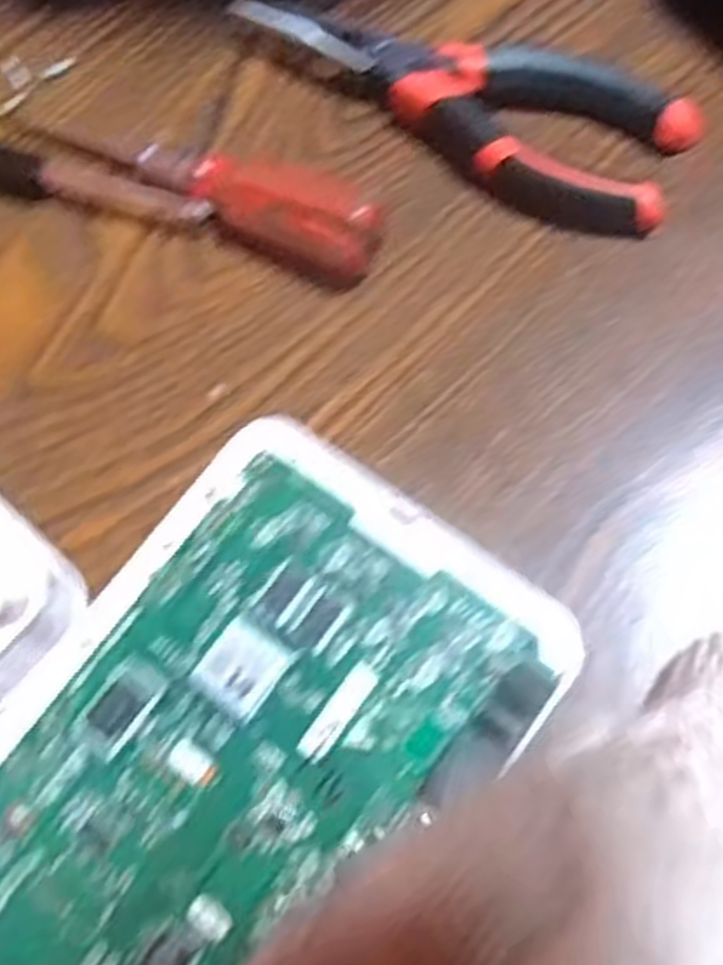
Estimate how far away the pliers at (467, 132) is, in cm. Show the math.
Edges: (233, 18), (660, 191)
Real size parallel to the image plane ≈ 15.3 cm
Size in pixels = √((660 - 233)² + (191 - 18)²) = 461 px
Focal length ≈ 1040 px
Distance from the camera = focal length × real size / size in pixels = 1040 × 15.3 / 461 = 34.5 cm
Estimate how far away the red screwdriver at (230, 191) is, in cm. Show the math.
Edges: (19, 121), (352, 287)
Real size parallel to the image plane ≈ 11.9 cm
Size in pixels = √((352 - 19)² + (287 - 121)²) = 372 px
Distance from the camera = focal length × real size / size in pixels = 1040 × 11.9 / 372 = 33.3 cm
